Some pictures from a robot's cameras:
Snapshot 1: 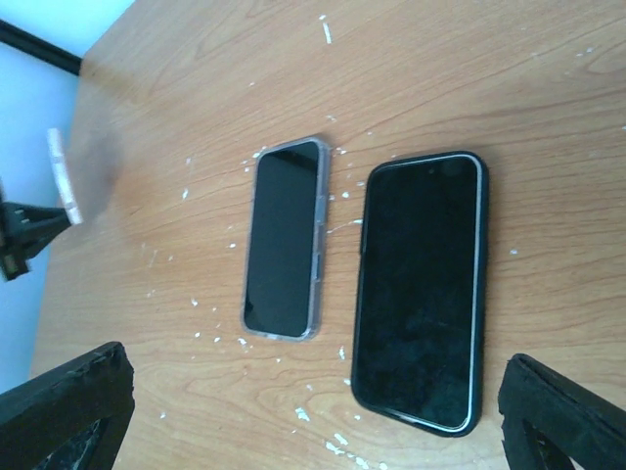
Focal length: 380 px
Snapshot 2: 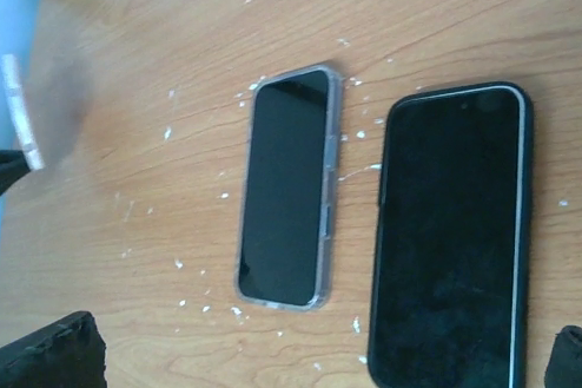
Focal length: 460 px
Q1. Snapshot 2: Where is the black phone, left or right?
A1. right

